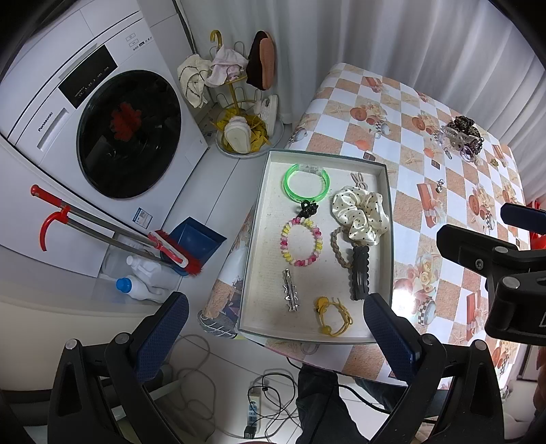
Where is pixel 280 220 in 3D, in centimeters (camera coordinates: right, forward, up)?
(0.9, 33.6, 2.0)

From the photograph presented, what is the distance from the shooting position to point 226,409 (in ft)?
2.262

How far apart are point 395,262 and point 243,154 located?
969mm

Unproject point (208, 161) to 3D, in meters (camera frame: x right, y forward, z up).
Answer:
(-0.376, 1.094, 0.403)

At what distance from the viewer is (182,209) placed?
1009mm

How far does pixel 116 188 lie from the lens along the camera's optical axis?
604 millimetres

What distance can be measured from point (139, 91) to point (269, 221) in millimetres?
680

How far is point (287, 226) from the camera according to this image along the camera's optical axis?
0.323 m

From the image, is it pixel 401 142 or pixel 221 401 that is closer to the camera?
pixel 401 142

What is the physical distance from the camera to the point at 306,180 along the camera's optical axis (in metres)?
0.355

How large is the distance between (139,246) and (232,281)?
0.505 meters

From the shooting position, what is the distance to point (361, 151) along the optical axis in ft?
1.233

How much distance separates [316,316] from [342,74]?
639 millimetres

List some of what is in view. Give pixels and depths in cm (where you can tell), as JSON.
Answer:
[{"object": "green bangle", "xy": [306, 183]}, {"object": "black scalloped clip", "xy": [360, 273], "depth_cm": 29.0}, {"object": "washing machine", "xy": [102, 102]}, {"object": "tray", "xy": [382, 239], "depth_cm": 31.0}, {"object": "yellow hair tie", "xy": [333, 316]}, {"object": "silver clip", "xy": [290, 290], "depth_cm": 29.6}]

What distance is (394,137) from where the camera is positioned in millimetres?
387

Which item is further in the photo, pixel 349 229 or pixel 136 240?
pixel 136 240

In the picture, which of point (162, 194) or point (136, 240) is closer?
point (136, 240)

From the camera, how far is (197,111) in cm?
111.4
